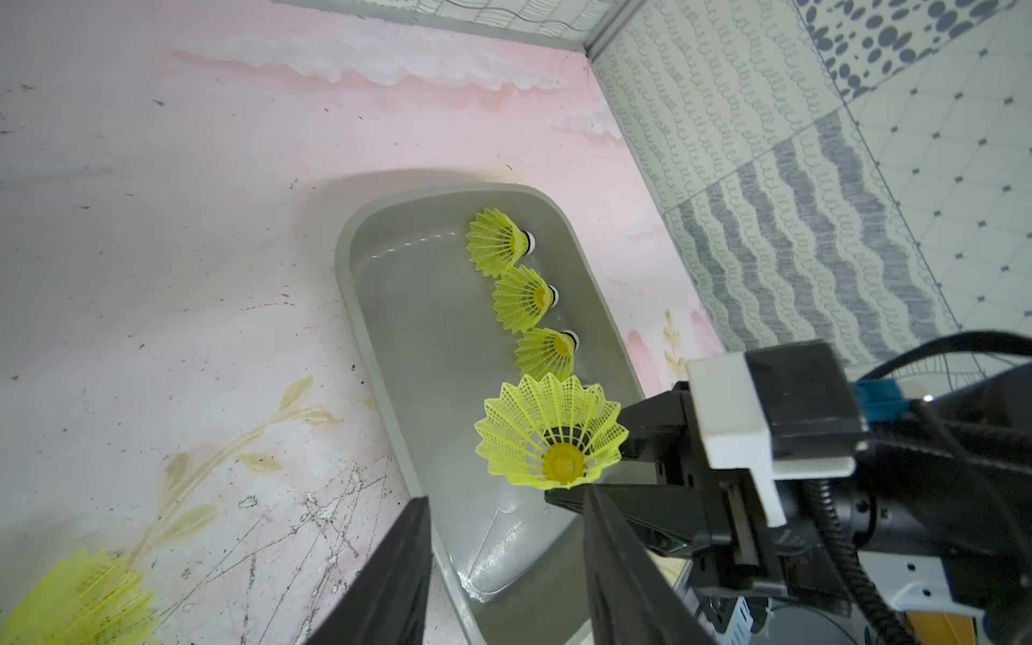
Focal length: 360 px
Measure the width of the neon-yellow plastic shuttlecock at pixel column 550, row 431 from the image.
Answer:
7.3 cm, roughly.
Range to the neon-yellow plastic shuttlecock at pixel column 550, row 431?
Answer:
The camera is 19.3 cm from the neon-yellow plastic shuttlecock at pixel column 550, row 431.
